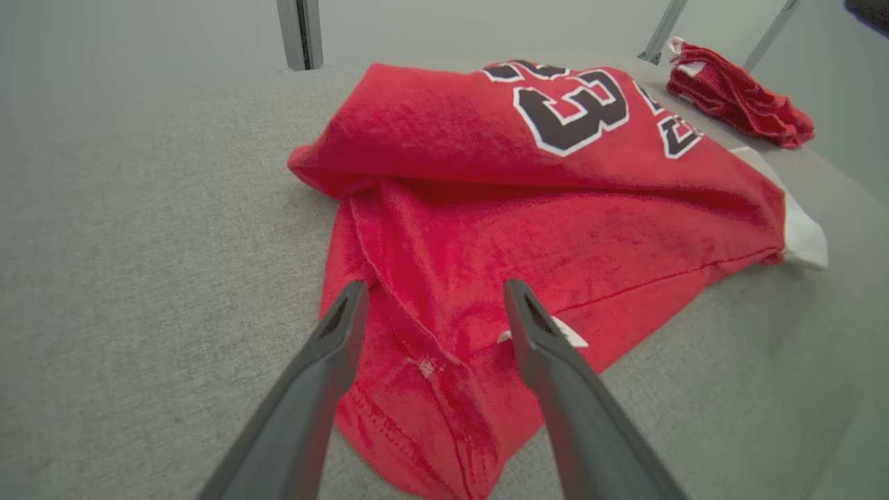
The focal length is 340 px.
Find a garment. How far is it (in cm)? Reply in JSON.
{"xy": [510, 171], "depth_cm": 16.9}
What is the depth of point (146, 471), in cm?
11.4
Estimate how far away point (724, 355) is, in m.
0.188
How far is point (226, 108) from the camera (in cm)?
25.9
